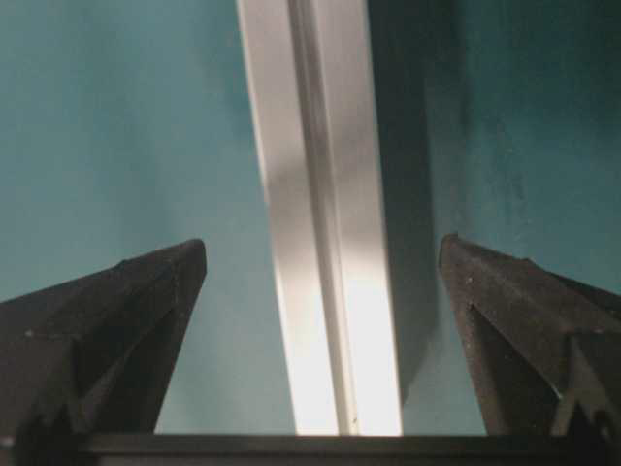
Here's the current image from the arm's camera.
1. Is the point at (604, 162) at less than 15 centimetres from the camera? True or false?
False.
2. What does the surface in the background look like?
A plain teal surface
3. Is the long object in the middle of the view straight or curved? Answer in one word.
Straight
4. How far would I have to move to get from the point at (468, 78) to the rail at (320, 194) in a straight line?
Around 6.0 centimetres.
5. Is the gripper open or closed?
The gripper is open.
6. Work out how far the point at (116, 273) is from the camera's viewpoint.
Around 12.1 centimetres.
